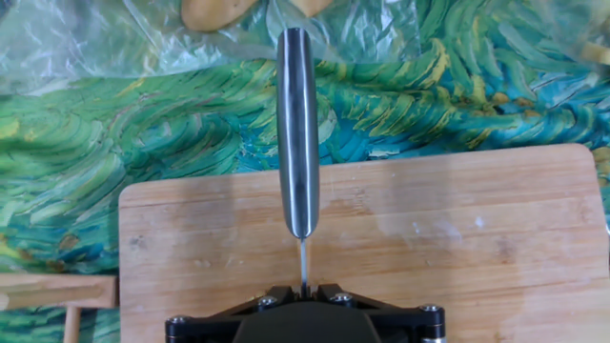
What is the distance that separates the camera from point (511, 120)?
0.313m

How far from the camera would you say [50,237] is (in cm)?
35.0

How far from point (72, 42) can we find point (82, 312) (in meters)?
0.191

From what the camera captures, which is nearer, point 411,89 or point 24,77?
point 411,89

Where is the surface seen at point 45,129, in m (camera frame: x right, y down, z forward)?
(-0.157, -0.034, 0.369)

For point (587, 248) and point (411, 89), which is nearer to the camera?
point (587, 248)

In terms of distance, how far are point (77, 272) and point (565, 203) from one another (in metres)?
0.315

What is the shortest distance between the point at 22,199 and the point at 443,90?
297mm

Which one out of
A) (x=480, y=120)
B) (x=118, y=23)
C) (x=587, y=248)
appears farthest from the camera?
(x=118, y=23)

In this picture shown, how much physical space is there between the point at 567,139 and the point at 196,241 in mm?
247

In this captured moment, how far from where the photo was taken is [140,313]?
1.037 feet

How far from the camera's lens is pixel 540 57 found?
330mm

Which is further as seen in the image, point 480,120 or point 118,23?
point 118,23

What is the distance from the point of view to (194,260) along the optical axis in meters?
0.315

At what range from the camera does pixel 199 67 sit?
355 mm

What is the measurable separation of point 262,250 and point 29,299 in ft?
0.509

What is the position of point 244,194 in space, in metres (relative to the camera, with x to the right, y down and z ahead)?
(-0.017, 0.012, 0.318)

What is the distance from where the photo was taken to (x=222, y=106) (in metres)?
0.345

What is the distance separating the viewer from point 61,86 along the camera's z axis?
14.67 inches

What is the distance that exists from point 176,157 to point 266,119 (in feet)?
0.218

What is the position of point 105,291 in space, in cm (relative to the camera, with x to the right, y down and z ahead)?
(-10.4, 7.4, 32.9)

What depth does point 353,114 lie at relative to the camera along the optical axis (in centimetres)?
32.3

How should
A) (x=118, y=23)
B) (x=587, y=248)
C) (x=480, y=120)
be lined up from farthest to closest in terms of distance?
(x=118, y=23) > (x=480, y=120) > (x=587, y=248)
